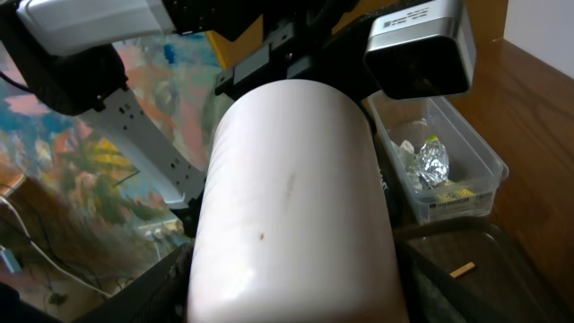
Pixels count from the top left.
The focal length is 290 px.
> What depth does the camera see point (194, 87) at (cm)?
100.3 centimetres
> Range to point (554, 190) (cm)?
45.3 centimetres
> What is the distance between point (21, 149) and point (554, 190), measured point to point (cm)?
170.1 centimetres
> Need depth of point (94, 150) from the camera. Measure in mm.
1211 millimetres
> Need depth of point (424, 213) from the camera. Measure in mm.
458 millimetres
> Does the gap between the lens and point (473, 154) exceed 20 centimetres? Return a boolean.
true
